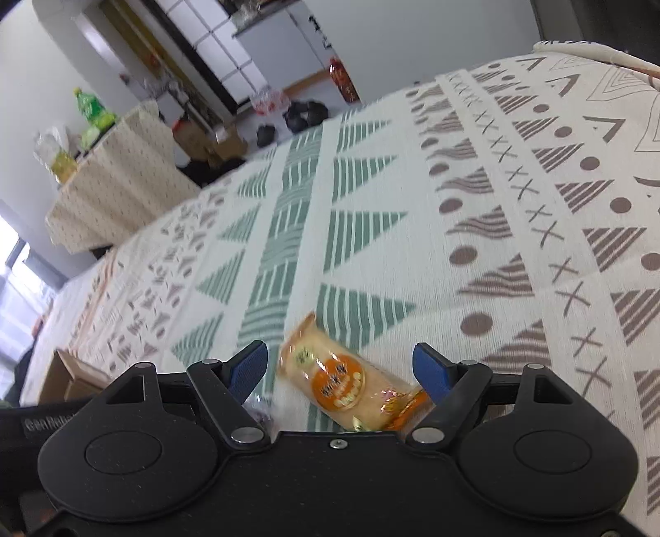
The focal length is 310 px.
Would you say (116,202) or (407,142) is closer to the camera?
(407,142)

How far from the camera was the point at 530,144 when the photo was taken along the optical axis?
7.73 inches

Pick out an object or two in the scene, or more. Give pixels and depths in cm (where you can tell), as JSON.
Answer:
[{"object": "orange rice cracker pack", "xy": [344, 382], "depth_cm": 14.8}, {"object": "small clear wrapper", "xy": [260, 407]}]

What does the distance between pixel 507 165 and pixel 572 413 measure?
0.20 metres

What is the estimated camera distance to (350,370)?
0.15 m

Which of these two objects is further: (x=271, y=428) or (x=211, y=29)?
(x=211, y=29)

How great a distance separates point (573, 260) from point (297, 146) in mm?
367

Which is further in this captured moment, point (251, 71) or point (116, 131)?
point (251, 71)

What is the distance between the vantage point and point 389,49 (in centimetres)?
102.3

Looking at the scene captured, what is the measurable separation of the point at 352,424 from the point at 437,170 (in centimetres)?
20.0

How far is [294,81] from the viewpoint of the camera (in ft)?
7.07

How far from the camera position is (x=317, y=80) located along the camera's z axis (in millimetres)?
2127

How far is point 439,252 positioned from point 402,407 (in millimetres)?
102

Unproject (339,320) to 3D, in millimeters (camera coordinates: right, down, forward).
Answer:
(1, 32, 201)

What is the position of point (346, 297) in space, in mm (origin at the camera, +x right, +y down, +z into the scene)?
(6, 17, 209)

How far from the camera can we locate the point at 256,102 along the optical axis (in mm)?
2117

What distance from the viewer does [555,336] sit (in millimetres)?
125

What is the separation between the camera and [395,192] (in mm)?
246
